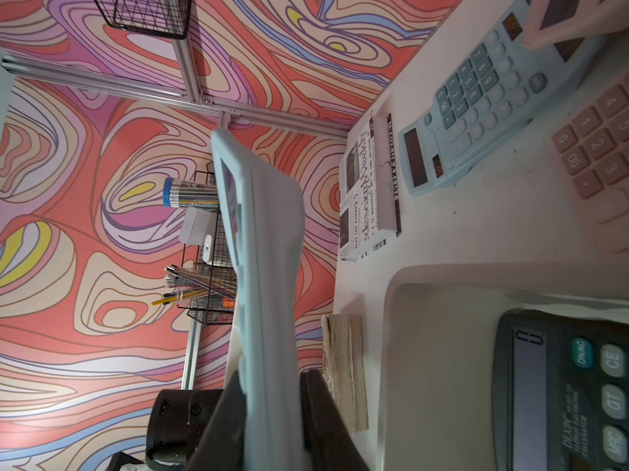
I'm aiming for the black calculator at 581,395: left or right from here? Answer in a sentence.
Pretty sure it's right.
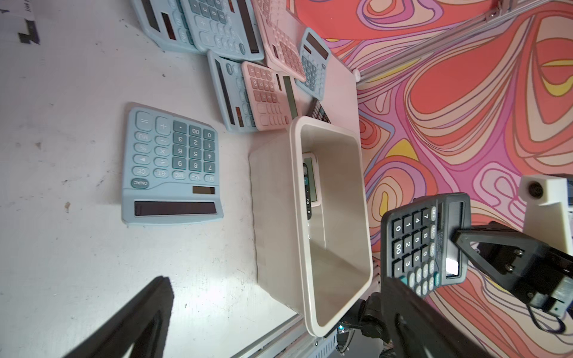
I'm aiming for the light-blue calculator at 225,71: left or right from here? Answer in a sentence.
Pretty sure it's left.
